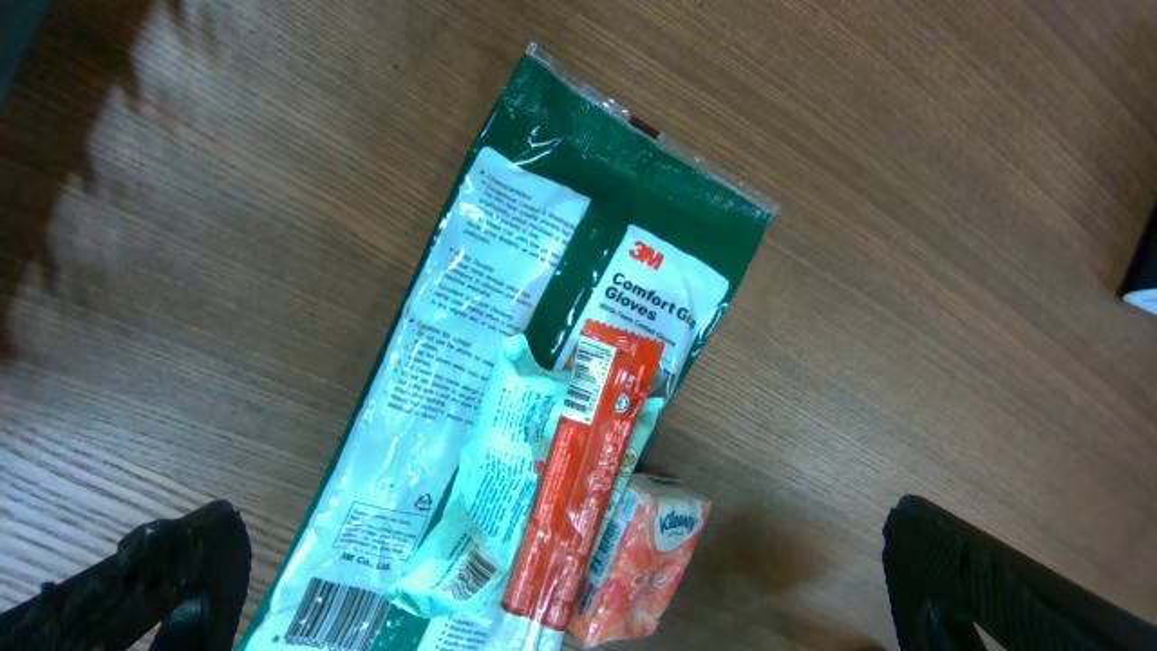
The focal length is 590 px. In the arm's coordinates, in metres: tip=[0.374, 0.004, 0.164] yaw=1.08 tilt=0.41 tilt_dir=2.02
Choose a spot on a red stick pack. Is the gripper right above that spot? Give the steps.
Red stick pack: pixel (617, 355)
Where the gripper would land: (481, 360)
Offset right in the image ≈ 0.050 m
Offset up in the image ≈ 0.005 m
Image right, in the arm's axes = (cos(yaw), sin(yaw)) = (cos(1.08), sin(1.08)) = (0.471, 0.882)
Image up, in the arm's axes = (-sin(yaw), cos(yaw)) = (-0.882, 0.471)
Move = offset right × image right + offset up × image up = 0.050 × (0.471, 0.882) + 0.005 × (-0.882, 0.471) = (0.019, 0.046) m
Target = tip + move = (0.374, 0.004) + (0.019, 0.046) = (0.393, 0.050) m
Length of the move = √(0.019² + 0.046²) = 0.050 m
Lined up (within 0.02 m)? 0.050 ≥ 0.02, so no
